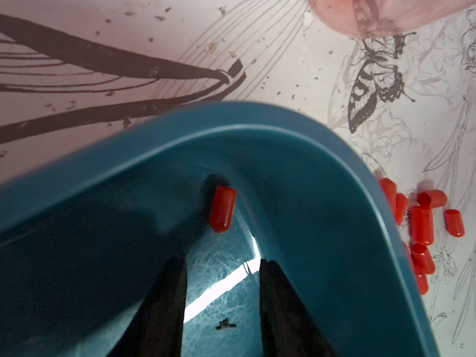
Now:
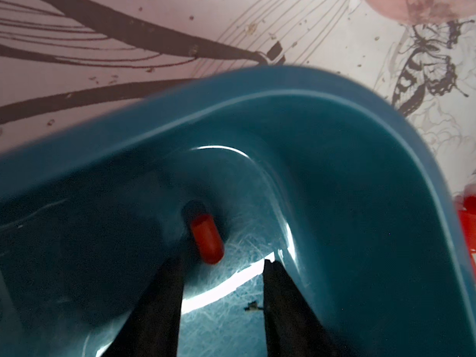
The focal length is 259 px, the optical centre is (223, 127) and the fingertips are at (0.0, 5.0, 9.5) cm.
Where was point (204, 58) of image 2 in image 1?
[165, 79]
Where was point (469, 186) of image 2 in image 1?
[421, 183]
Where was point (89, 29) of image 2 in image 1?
[43, 54]
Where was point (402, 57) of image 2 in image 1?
[354, 68]
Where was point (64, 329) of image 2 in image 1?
out of view
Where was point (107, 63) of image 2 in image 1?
[63, 89]
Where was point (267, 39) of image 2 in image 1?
[227, 58]
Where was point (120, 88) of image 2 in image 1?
[79, 113]
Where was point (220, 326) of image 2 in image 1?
[192, 348]
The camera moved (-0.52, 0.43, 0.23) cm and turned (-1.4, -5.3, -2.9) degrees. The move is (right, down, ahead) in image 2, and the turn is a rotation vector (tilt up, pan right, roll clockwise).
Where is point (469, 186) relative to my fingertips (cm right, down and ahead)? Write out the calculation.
In image 1: (421, 183)
Lens distortion: small
Without the rotation = (421, 183) rotated by (1.4, 5.3, 2.9) degrees = (457, 192)
Disparity in x = 457 − 469 = -12 px
Pixels from centre = 457 − 223 = 234 px
Depth = (focal length × move right − pixels from centre × move ahead) ÷ disparity = (259 × (-0.52) − 234 × 0.23) ÷ (-12) = (-134.68 − 53.82) ÷ (-12) = -188.5 ÷ (-12) = 15.7 cm
Right of the camera ≈ 15.0 cm
Down from the camera ≈ 3.4 cm
Offset = (right, down, depth) − fingertips = (15.0, 3.4, 15.7) − (0.0, 5.0, 9.5) = (15.0, -1.6, 6.2) cm
If I closed now, would that point be between the fingertips? no
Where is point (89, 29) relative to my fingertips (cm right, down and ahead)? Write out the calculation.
In image 1: (43, 54)
Lens distortion: small, but non-square pixels can throw off triangulation
Estimated depth ≈ 9.7 cm
Right of the camera ≈ -5.0 cm
Down from the camera ≈ -3.5 cm
Offset = (right, down, depth) − fingertips = (-5.0, -3.5, 9.7) − (0.0, 5.0, 9.5) = (-5.0, -8.5, 0.2) cm
If I closed now, would that point be between the fingertips? no
